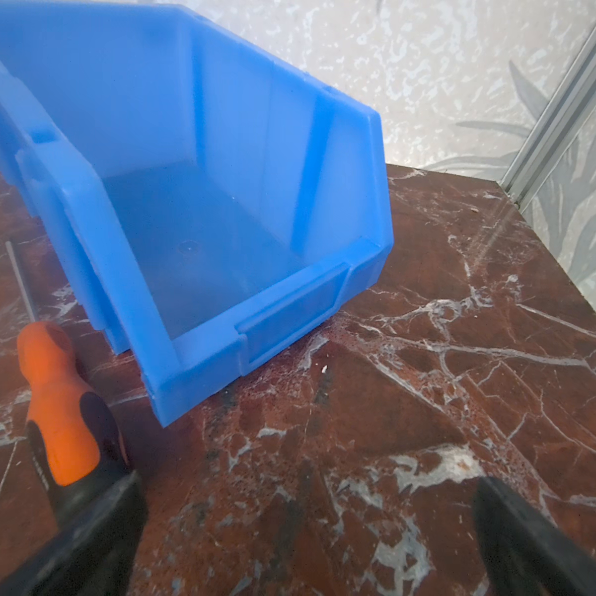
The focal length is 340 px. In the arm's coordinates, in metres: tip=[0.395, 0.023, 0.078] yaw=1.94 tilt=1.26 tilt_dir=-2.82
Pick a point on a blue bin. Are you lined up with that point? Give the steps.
Blue bin: pixel (232, 104)
Spot straight below the gripper: (277, 549)
Offset right in the picture: about -0.056 m
Offset up in the picture: about 0.244 m
Picture right, in the arm's axes = (cos(yaw), sin(yaw)) = (cos(1.94), sin(1.94)) = (-0.361, 0.933)
Picture up, in the arm's axes = (-sin(yaw), cos(yaw)) = (-0.933, -0.361)
Move = offset right * picture right + offset up * picture up = -0.056 * (-0.361, 0.933) + 0.244 * (-0.933, -0.361) = (-0.207, -0.140) m
Target = tip + move = (0.395, 0.023) + (-0.207, -0.140) = (0.188, -0.117) m
Length of the move = sqrt((-0.207)^2 + (-0.140)^2) = 0.250 m
Lined up (within 0.02 m)? 0.250 >= 0.02, so no
